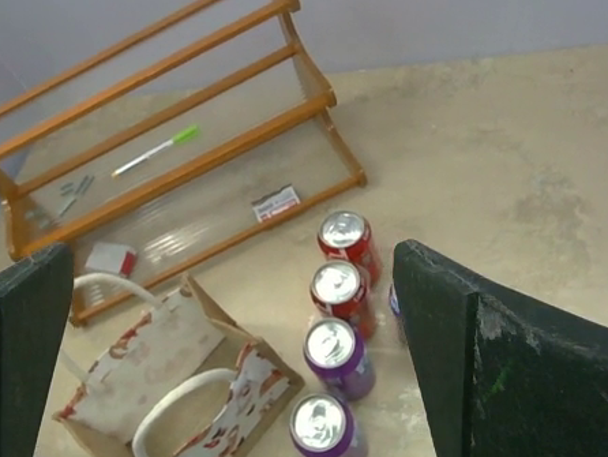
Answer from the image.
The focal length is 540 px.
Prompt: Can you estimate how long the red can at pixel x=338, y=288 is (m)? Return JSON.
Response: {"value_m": 0.078}

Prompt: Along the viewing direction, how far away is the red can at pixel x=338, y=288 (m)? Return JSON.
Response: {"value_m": 0.595}

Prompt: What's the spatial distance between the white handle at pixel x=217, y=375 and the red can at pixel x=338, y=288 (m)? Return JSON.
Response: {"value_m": 0.162}

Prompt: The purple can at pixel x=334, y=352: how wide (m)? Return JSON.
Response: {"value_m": 0.059}

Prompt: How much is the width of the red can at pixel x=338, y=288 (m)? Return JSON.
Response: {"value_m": 0.054}

